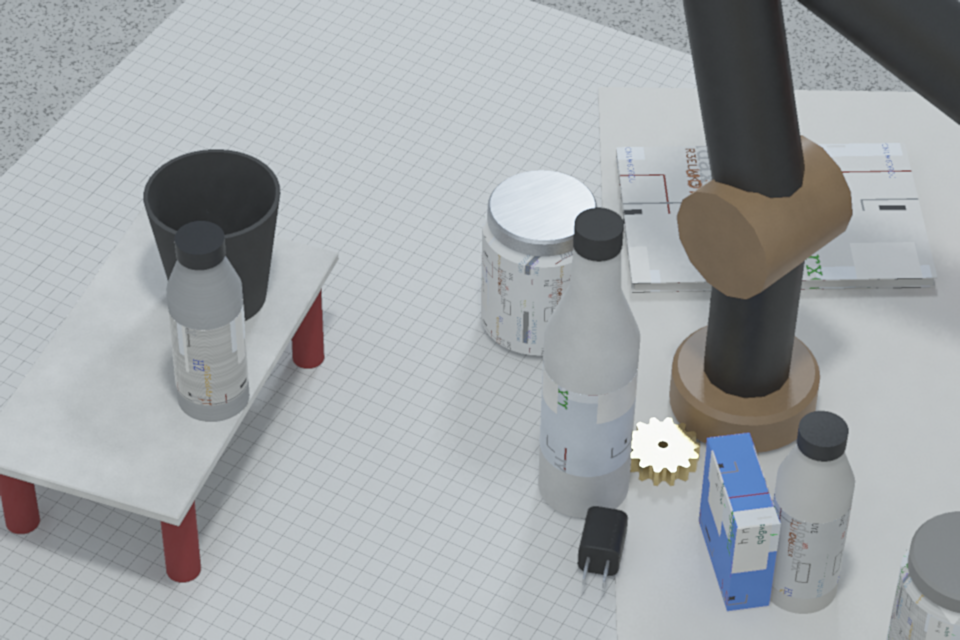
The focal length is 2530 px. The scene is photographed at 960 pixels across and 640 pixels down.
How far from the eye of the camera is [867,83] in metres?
3.440

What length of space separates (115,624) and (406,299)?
34.5cm

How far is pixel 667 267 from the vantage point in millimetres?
1805

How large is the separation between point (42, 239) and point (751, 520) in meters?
0.595

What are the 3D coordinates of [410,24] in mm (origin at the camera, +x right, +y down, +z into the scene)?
(-56, -237, 2024)

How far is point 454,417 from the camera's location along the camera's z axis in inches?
67.48

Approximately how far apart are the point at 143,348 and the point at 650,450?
33.9cm

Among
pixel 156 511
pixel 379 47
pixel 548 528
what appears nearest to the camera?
pixel 156 511

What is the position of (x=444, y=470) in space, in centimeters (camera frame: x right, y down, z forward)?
(-2.4, 10.0, 167.9)

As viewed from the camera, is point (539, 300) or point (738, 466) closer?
point (738, 466)

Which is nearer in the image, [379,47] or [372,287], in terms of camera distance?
[372,287]

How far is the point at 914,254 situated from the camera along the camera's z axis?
181.8cm

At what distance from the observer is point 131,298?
1675mm

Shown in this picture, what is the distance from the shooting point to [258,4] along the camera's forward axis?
2.041 m

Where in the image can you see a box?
(738, 522)

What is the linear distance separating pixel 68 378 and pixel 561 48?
564 mm

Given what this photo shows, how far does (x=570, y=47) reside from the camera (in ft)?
6.580

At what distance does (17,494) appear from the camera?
5.276 feet
